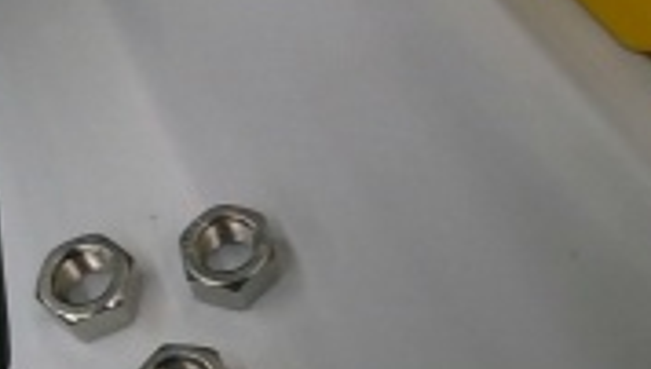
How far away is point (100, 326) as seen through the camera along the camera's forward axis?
18.2 cm

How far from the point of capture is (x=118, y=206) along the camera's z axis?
20.5 cm

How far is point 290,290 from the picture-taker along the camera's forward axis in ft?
0.627

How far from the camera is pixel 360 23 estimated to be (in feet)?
0.772

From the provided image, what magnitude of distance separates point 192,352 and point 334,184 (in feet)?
0.193

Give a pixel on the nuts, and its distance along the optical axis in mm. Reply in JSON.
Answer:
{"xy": [107, 308], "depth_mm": 177}

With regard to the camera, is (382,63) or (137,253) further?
(382,63)

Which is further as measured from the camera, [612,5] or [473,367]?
[612,5]

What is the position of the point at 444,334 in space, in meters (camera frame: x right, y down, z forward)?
(0.027, 0.034, 0.184)

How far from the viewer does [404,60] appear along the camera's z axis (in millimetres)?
227

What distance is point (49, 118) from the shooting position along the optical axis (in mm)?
221

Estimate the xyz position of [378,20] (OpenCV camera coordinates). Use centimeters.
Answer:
(1.6, -4.9, 23.6)

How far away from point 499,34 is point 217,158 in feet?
0.294

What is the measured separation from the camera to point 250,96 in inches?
8.76

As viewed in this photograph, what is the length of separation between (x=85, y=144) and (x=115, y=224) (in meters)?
0.028

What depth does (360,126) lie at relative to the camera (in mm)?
215

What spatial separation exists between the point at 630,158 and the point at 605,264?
33 millimetres

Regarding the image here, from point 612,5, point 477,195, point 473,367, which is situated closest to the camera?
point 473,367
